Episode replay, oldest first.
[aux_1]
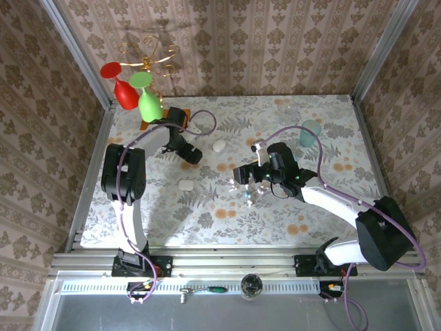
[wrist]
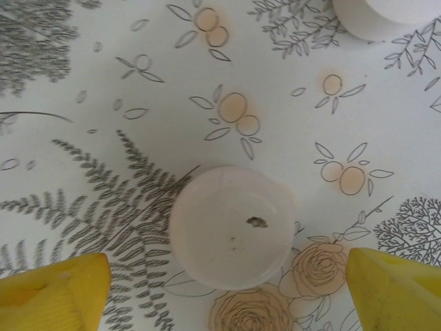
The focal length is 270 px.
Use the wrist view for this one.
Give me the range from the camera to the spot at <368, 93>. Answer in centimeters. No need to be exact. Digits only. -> 11
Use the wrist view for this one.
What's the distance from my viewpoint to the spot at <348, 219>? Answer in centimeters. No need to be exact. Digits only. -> 12
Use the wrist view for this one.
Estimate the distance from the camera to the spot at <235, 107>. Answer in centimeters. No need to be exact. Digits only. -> 11
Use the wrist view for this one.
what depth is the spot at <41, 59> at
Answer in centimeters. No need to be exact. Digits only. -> 11
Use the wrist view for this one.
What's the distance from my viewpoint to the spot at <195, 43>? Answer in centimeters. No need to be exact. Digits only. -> 11
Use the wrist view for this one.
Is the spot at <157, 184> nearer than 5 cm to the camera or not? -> no
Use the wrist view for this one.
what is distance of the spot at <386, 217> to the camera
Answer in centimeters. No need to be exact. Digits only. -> 12
